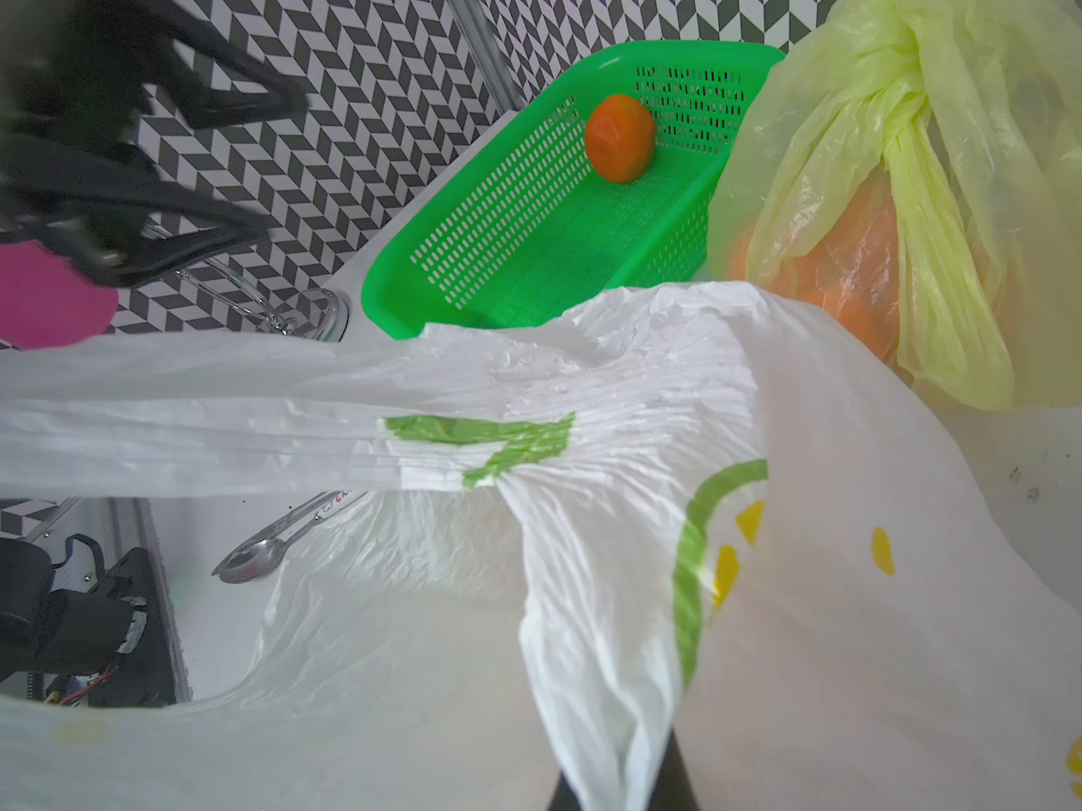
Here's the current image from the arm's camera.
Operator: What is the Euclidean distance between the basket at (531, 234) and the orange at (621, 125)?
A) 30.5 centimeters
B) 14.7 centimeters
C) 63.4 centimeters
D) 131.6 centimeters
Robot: B) 14.7 centimeters
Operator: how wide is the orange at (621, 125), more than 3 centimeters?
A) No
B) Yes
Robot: B) Yes
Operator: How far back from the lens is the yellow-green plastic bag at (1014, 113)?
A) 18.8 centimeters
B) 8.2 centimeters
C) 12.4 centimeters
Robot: A) 18.8 centimeters
